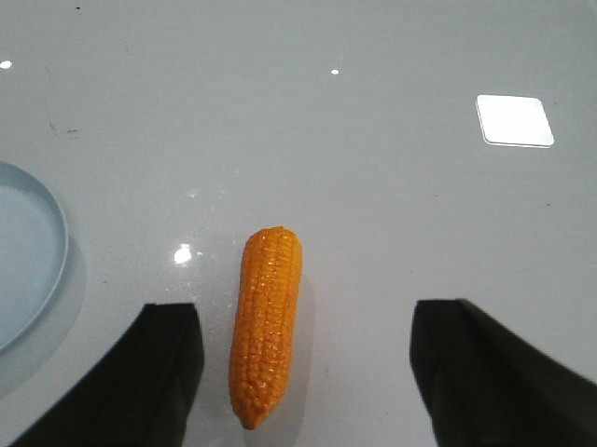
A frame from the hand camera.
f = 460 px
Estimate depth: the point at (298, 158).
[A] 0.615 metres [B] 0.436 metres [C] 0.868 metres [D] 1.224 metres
B

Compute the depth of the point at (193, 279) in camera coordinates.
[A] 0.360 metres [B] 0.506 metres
A

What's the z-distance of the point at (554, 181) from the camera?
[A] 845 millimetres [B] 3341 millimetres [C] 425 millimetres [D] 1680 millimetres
C

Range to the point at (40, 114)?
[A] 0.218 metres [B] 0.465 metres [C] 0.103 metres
B

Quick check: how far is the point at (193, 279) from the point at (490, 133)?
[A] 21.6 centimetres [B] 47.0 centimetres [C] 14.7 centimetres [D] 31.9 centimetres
D

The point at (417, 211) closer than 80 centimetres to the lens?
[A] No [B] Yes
B

